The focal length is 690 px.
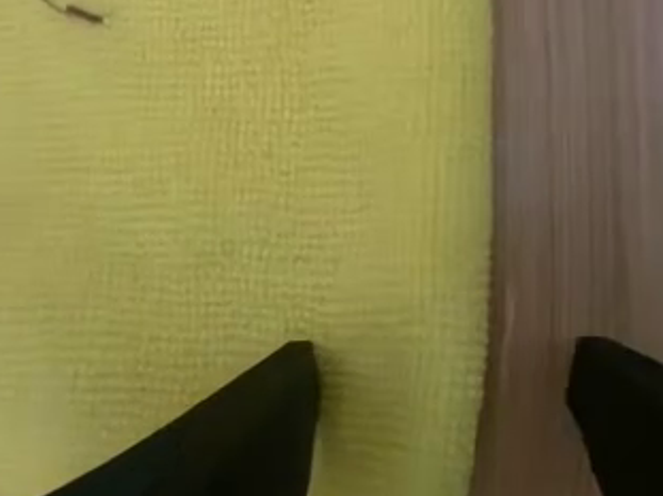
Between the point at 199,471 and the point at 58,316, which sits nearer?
the point at 199,471

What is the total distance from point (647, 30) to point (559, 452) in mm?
60

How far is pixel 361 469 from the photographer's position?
0.100 metres

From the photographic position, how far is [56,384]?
0.109 meters

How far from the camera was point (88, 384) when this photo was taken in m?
0.109

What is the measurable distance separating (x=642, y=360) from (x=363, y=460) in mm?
41

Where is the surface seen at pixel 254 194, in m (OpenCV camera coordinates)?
(-0.011, -0.008, 0.106)

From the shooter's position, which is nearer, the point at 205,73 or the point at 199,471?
the point at 199,471

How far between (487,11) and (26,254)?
0.079m

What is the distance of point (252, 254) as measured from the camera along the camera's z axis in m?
0.106

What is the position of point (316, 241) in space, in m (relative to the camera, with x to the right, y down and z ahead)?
(-0.002, -0.001, 0.103)

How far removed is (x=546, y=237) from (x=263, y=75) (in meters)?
0.049

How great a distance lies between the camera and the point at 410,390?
9.8 cm

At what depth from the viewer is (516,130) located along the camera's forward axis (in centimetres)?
9.6

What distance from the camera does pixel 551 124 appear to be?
0.094 meters

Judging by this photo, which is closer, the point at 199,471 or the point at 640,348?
the point at 199,471

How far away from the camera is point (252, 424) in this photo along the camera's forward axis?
0.247 ft

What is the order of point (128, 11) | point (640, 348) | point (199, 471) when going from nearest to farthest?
point (199, 471) < point (640, 348) < point (128, 11)

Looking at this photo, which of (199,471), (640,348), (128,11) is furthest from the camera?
(128,11)

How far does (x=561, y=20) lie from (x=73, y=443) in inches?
3.77

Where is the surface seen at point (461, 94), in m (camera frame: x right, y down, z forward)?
(0.019, -0.022, 0.098)

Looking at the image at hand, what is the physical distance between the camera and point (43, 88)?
0.370ft

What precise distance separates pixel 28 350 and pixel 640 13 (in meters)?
0.103
